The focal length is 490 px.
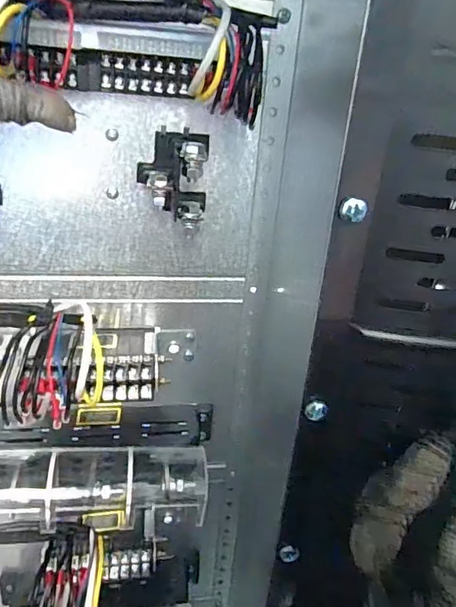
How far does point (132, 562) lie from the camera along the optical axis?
0.465 metres

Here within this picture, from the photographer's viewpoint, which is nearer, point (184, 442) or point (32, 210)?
point (32, 210)

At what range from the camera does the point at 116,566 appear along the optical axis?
18.22 inches

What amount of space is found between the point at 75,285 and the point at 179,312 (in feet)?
0.279

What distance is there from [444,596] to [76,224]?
30.8 centimetres

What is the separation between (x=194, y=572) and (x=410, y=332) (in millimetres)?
441

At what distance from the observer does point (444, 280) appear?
0.210 metres

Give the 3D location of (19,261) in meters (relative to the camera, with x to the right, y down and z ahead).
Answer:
(-0.154, -0.032, 0.367)

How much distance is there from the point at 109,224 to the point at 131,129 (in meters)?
0.070

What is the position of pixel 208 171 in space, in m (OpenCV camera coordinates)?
(-0.014, -0.097, 0.360)

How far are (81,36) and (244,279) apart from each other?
8.14 inches

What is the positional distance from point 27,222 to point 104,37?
0.452 feet

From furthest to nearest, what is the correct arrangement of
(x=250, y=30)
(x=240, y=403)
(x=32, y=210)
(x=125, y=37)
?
(x=240, y=403) > (x=32, y=210) > (x=125, y=37) > (x=250, y=30)

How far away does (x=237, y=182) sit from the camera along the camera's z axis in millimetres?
367

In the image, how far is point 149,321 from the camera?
0.412 metres

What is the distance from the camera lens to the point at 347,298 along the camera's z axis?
217mm

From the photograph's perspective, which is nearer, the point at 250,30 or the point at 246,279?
the point at 250,30

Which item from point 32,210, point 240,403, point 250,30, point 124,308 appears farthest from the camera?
point 240,403

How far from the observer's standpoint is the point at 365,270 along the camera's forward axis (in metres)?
0.211

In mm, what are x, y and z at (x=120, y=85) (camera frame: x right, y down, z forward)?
(-69, -140, 311)

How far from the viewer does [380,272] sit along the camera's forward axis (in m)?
0.211

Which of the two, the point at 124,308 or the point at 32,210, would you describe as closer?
the point at 32,210

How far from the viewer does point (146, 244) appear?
0.378 meters
